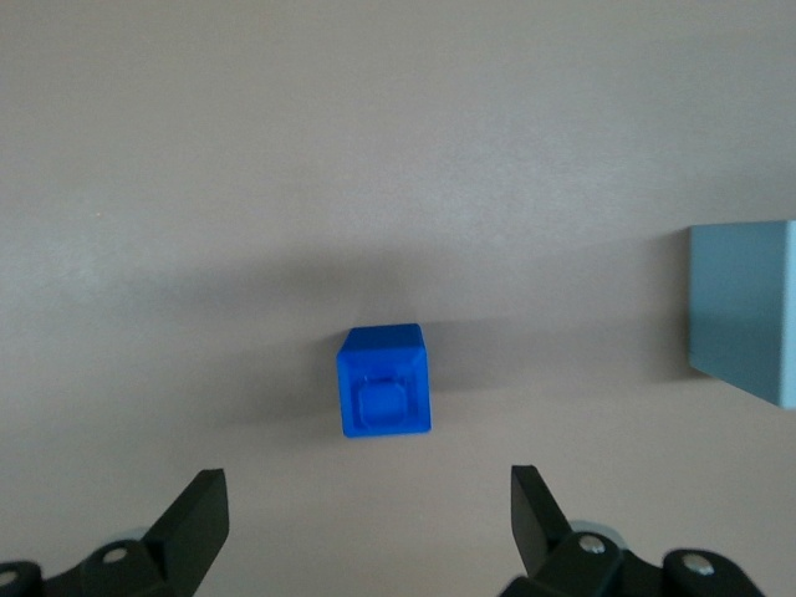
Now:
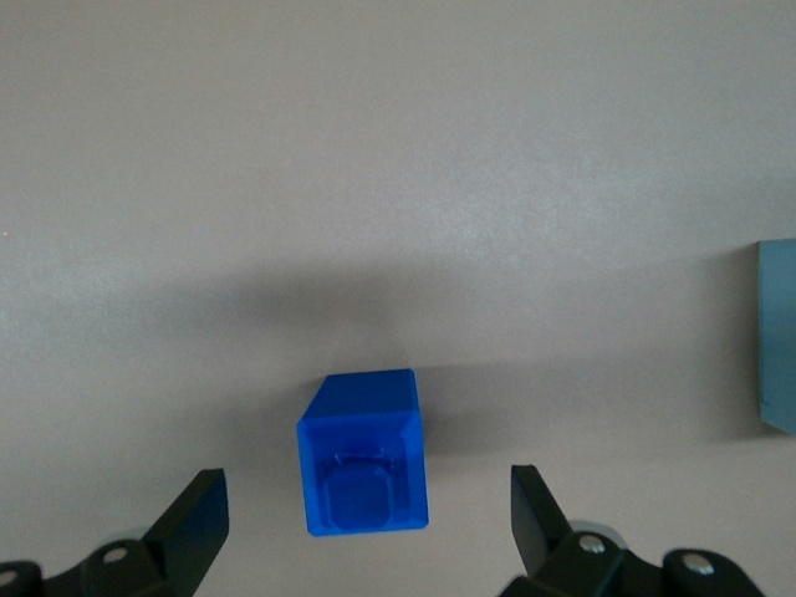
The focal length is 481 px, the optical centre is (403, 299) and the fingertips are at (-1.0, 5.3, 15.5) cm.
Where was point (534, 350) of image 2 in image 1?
[514, 309]
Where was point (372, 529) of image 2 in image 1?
[391, 430]
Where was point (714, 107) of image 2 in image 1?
[658, 119]
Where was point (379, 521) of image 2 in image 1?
[396, 422]
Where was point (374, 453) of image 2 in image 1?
[393, 376]
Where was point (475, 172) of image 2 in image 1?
[470, 168]
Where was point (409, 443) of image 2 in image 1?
[418, 370]
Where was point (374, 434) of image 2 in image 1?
[393, 364]
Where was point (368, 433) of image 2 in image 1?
[388, 363]
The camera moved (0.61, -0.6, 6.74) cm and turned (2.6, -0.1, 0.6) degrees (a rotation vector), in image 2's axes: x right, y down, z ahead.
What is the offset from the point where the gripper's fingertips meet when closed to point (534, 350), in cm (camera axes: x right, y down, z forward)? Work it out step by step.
Same point in image 1: (514, 309)
Lens distortion: small
Without the rotation = (514, 309) rotated by (-2.6, 0.1, -0.6) degrees = (515, 330)
Parallax in y = 330 - 350 = -20 px
Pixels from centre = 330 - 299 = 31 px
Depth = (focal length · move down - pixels from centre · move ahead) / parallax = (481 · (-0.6) - 31 · 6.74) / (-20) = (-288.6 - 208.94) / (-20) = -497.54 / (-20) = 24.9 cm
Right of the camera = (x - centre x) · depth / focal length = (534 - 403) · 24.9 / 481 = 6.8 cm
Down from the camera = (y - centre y) · depth / focal length = (350 - 299) · 24.9 / 481 = 2.6 cm
Offset = (right, down, depth) - fingertips = (6.8, 2.6, 24.9) - (-1.0, 5.3, 15.5) = (7.8, -2.7, 9.4) cm
Between the fingers? no
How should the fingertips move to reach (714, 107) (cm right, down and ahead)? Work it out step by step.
Same point in image 1: (658, 119)
Lens distortion: small
Without the rotation = (658, 119) rotated by (-2.6, 0.1, -0.6) degrees = (653, 141)
Parallax in x = 653 - 714 = -61 px
Pixels from centre = 653 - 403 = 250 px
Depth = (focal length · move right - pixels from centre · move ahead) / parallax = (481 · 0.61 - 250 · 6.74) / (-61) = (293.41 - 1685) / (-61) = -1391.59 / (-61) = 22.8 cm
Right of the camera ≈ 14.9 cm
Down from the camera ≈ -9.2 cm
Offset = (right, down, depth) - fingertips = (14.9, -9.2, 22.8) - (-1.0, 5.3, 15.5) = (15.9, -14.5, 7.3) cm
Between the fingers? no
